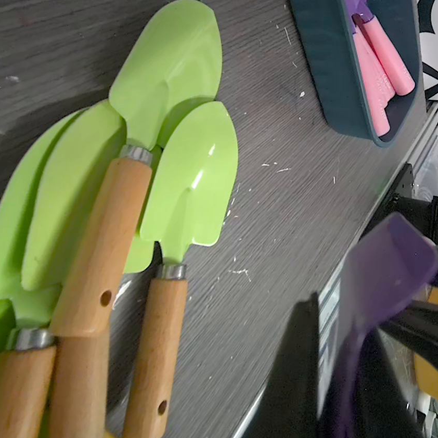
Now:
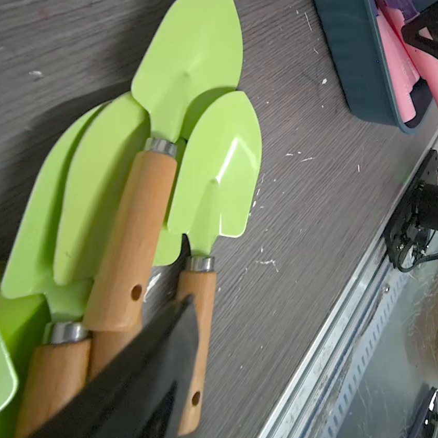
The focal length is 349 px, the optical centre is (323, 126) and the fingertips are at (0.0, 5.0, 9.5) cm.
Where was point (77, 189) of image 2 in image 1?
[50, 194]
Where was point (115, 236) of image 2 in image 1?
[86, 242]
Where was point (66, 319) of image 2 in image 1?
[32, 325]
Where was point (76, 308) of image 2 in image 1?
[43, 314]
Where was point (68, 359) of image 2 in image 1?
[33, 365]
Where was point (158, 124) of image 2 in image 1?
[135, 132]
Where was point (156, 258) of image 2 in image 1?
[127, 265]
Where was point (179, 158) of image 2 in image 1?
[154, 166]
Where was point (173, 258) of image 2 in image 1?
[144, 265]
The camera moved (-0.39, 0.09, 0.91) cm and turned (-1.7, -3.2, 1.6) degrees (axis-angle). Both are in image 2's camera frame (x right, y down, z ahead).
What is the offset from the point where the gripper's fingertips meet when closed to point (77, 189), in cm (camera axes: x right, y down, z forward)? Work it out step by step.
Match in image 1: (50, 194)
Lens distortion: small
Without the rotation = (50, 194) rotated by (1.7, 3.2, -1.6) degrees = (83, 188)
Shift in x = 83 - 77 = 6 px, too small to triangulate
Depth ≈ 16.2 cm
Right of the camera = (x - centre x) * depth / focal length = (77 - 323) * 16.2 / 349 = -11.4 cm
Down from the camera = (y - centre y) * depth / focal length = (189 - 126) * 16.2 / 349 = 2.9 cm
From the fingertips = (right, down, depth) - fingertips = (-11.4, 2.9, 16.2) - (0.0, 5.0, 9.5) = (-11.4, -2.1, 6.7) cm
If I closed now, would that point be between the fingertips? no
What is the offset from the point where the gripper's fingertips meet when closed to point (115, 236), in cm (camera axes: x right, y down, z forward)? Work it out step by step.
Match in image 1: (86, 242)
Lens distortion: small
Without the rotation = (86, 242) rotated by (1.7, 3.2, -1.6) degrees = (118, 233)
Shift in x = 118 - 115 = 3 px, too small to triangulate
Depth ≈ 16.6 cm
Right of the camera ≈ -9.9 cm
Down from the camera ≈ 4.9 cm
From the fingertips = (right, down, depth) - fingertips = (-9.9, 4.9, 16.6) - (0.0, 5.0, 9.5) = (-9.9, -0.1, 7.1) cm
If I closed now, would that point be between the fingertips? no
